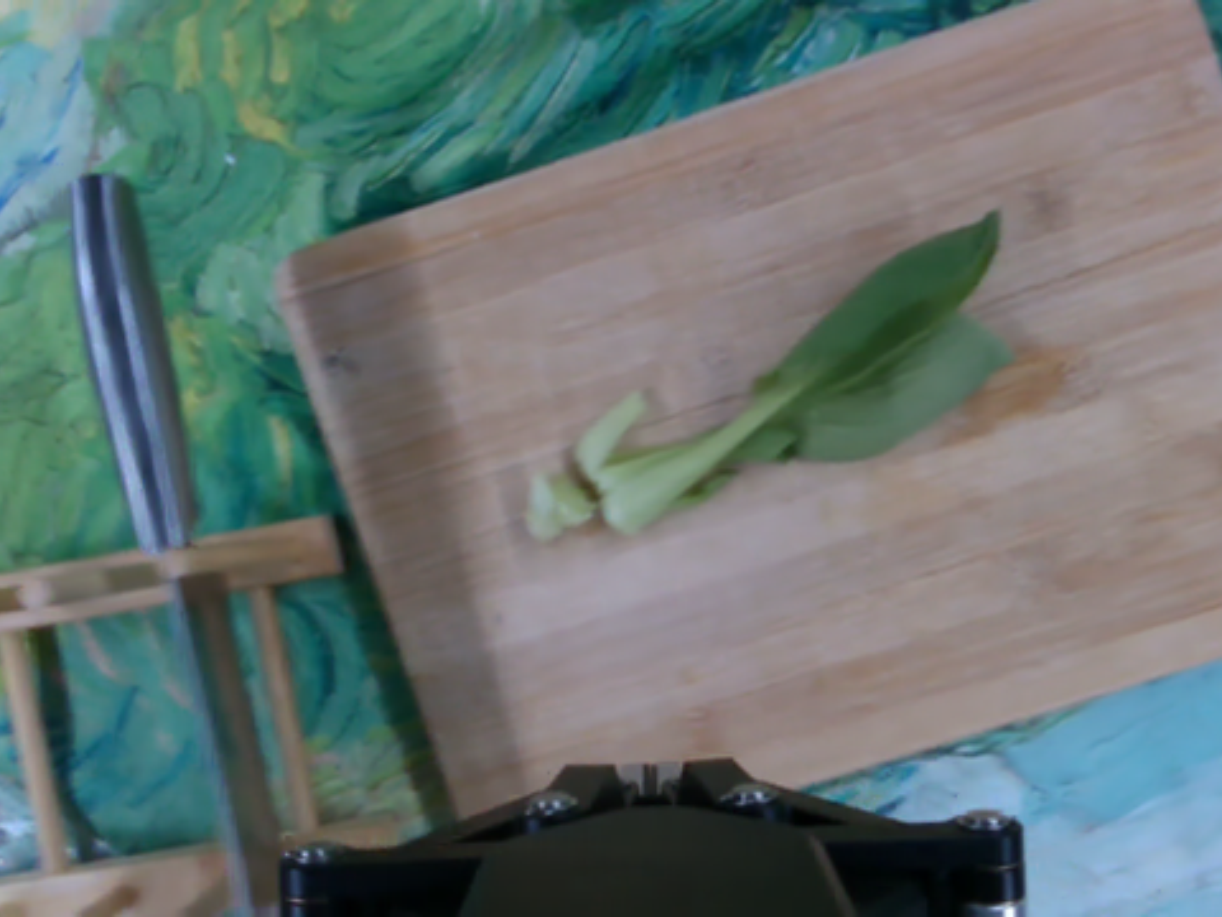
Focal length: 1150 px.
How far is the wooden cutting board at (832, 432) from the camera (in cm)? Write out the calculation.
Real span: about 23.7 cm
Endpoints: (724, 108), (935, 741)
Span in pixels = sqrt((935 - 724)^2 + (741 - 108)^2) = 667 px
Distance = focal length * real span / span in pixels = 1150 * 23.7 / 667 = 40.9 cm
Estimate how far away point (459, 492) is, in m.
0.41
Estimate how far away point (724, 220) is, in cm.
40.9
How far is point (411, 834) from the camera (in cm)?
43.4
